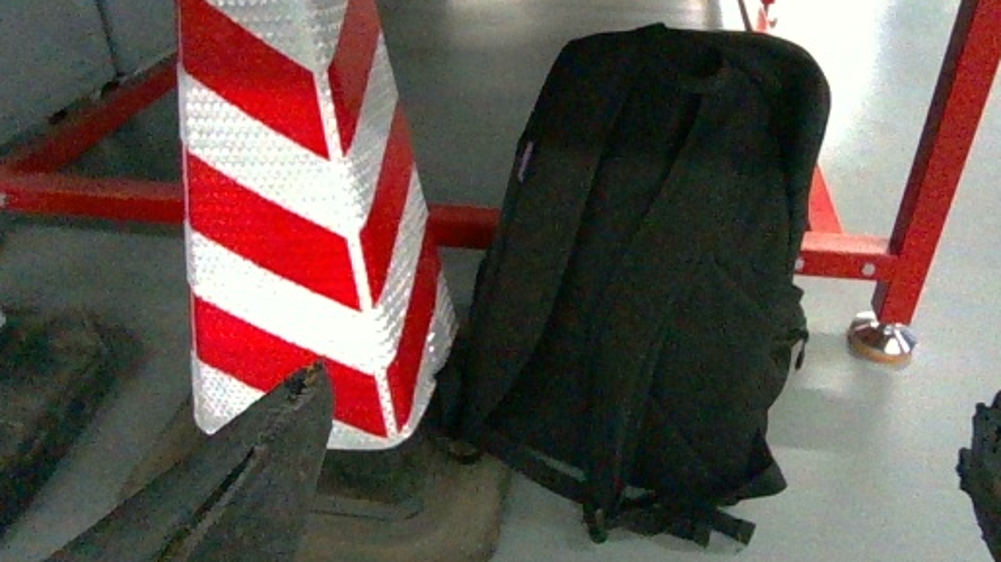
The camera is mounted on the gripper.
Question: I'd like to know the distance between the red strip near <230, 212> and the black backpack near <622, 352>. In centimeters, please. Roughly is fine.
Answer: ~35 centimeters

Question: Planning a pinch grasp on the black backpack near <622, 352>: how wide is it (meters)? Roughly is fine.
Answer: Something like 0.29 meters.

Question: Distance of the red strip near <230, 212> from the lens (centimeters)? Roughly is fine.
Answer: It's about 61 centimeters away.

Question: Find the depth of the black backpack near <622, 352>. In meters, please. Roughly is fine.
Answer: 0.69 meters.

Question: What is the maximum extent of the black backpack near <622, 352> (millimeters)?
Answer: Looks like 475 millimeters.

